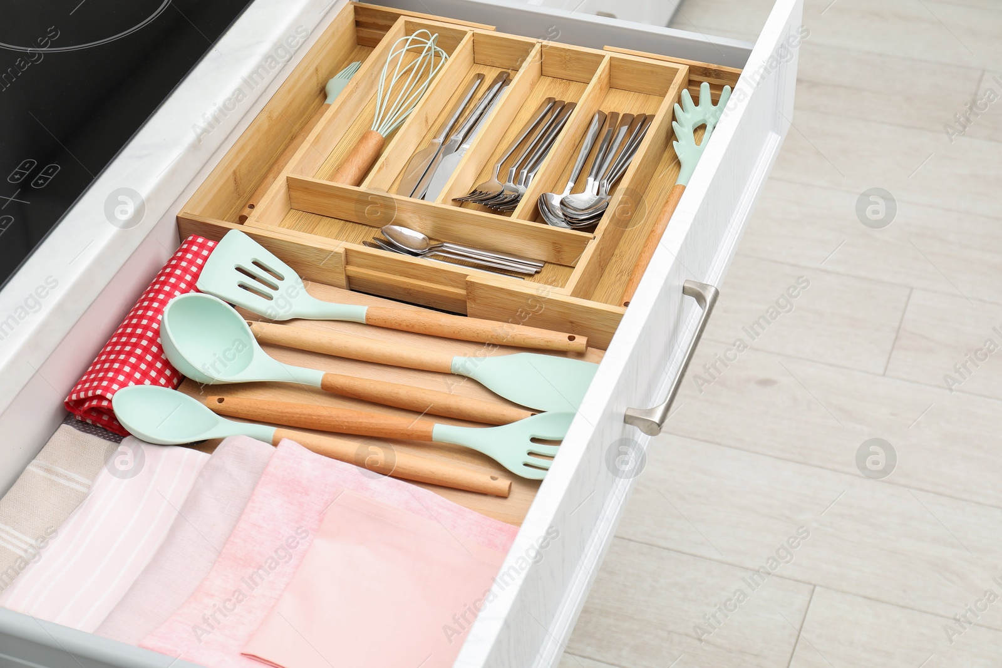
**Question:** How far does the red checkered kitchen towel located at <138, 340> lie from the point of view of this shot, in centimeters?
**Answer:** About 112.6 cm.

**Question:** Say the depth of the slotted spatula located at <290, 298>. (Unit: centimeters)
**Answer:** Roughly 119.5 cm.

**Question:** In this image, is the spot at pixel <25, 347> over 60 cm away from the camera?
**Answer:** Yep.

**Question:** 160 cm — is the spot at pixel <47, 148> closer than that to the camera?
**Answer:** Yep.

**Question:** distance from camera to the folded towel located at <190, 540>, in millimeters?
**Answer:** The camera is 1047 mm from the folded towel located at <190, 540>.

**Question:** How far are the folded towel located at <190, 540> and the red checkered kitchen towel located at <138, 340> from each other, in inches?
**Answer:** It's about 7.0 in.

